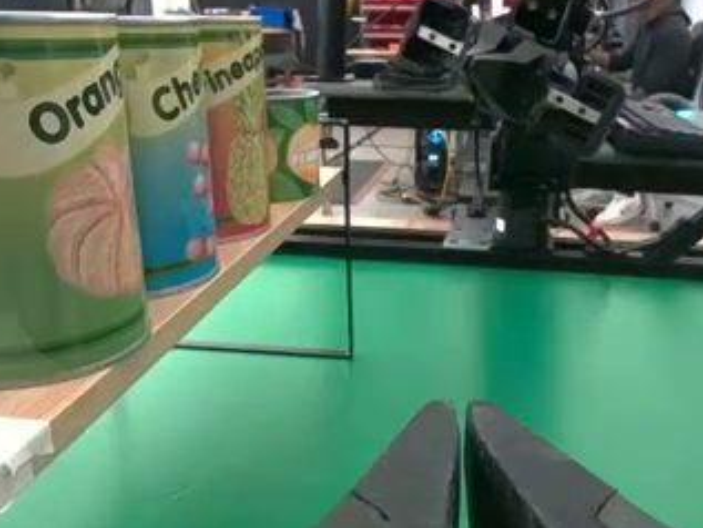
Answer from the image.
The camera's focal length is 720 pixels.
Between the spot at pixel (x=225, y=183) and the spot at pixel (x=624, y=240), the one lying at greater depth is the spot at pixel (x=624, y=240).
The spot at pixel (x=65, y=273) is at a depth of 205 mm.
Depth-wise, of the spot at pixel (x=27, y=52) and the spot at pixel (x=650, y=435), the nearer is the spot at pixel (x=27, y=52).
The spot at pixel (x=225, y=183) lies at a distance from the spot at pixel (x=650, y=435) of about 308 mm.
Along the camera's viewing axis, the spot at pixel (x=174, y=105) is 271 mm out.
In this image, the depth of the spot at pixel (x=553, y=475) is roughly 76 mm.
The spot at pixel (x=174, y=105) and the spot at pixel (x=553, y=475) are 228 mm apart.
